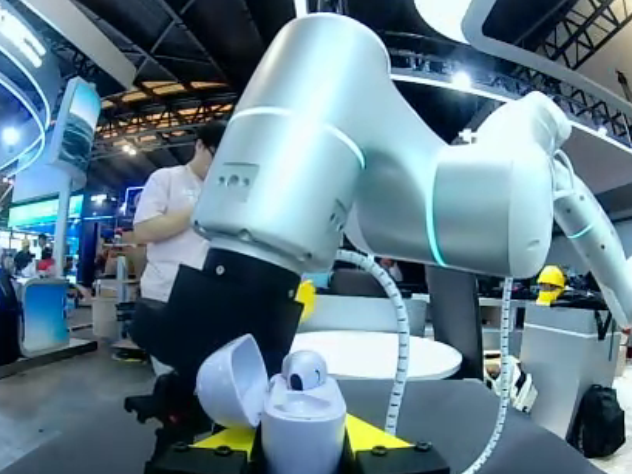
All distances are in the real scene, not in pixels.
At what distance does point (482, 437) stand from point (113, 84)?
4455 millimetres

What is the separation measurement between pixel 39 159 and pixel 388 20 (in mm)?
4284

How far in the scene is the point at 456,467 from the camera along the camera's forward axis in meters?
0.27

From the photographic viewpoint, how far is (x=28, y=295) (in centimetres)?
207.0

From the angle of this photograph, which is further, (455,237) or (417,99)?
(417,99)

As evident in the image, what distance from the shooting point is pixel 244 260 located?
0.17m

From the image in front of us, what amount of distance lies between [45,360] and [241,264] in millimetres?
3311

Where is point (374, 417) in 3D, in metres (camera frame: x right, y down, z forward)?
(0.091, 0.265, 0.424)

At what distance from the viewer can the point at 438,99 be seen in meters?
4.18

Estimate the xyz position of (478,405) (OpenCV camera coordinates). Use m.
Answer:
(0.290, 0.279, 0.460)

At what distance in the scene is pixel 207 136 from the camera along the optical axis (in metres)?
1.16

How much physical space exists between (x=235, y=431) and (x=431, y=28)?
12.460ft

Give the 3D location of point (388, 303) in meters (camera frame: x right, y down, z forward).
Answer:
(0.318, 0.283, 1.373)

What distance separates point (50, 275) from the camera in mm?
2536

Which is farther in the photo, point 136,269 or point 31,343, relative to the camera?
point 136,269

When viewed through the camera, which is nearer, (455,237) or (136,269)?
(455,237)

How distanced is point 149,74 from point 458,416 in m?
6.00

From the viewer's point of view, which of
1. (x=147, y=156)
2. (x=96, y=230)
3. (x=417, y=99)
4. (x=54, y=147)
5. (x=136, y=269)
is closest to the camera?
(x=54, y=147)

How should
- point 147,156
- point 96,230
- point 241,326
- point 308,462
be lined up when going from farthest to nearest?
point 147,156 > point 96,230 > point 241,326 > point 308,462

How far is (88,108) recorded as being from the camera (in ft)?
8.93

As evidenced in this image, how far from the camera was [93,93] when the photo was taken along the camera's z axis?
275.2 cm

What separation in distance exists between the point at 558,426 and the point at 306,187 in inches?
83.18

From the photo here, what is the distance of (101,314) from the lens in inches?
127.45
